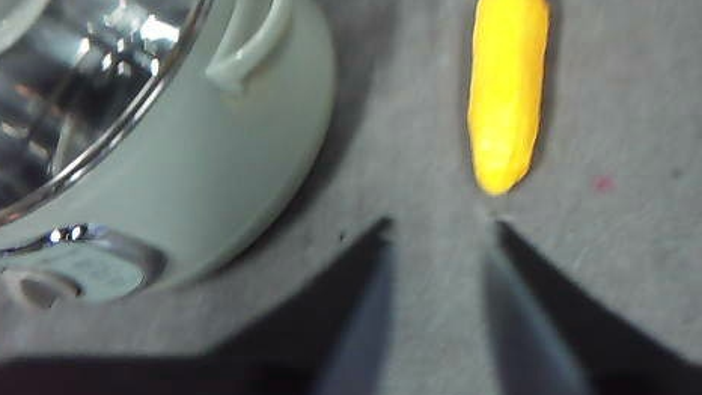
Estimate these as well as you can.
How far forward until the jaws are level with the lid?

The axial distance from the jaws to the lid is 34.3 centimetres.

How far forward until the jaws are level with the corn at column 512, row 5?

The axial distance from the jaws to the corn is 26.9 centimetres.

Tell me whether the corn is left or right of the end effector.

To center on the corn, the arm must translate right.

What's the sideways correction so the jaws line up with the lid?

Taken left-right from the claw, the lid is located 24.9 centimetres left.

